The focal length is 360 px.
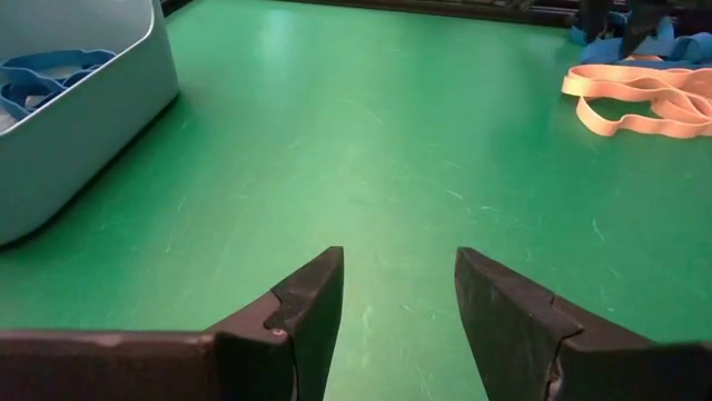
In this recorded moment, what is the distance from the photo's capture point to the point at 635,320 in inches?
8.40

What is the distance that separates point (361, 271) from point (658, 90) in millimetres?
329

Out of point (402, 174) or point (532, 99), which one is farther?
point (532, 99)

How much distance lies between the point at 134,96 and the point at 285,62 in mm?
174

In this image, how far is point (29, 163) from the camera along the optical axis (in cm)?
23.5

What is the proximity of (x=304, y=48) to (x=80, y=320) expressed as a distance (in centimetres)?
36.9

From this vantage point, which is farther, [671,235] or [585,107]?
[585,107]

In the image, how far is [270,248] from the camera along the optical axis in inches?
9.79

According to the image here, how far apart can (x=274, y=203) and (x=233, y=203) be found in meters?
0.032

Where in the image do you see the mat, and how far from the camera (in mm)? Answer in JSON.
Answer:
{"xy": [397, 301], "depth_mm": 222}

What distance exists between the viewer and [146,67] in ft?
1.047

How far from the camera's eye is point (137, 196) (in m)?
0.282

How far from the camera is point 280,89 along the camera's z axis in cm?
38.7

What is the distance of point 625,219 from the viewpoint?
0.868ft

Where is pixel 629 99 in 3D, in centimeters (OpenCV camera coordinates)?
(26.1, -10.2, 34.4)

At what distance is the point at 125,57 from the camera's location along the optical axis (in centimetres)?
29.2

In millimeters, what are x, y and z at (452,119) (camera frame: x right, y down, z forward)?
(90, -82, 348)

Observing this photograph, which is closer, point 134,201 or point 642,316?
point 642,316
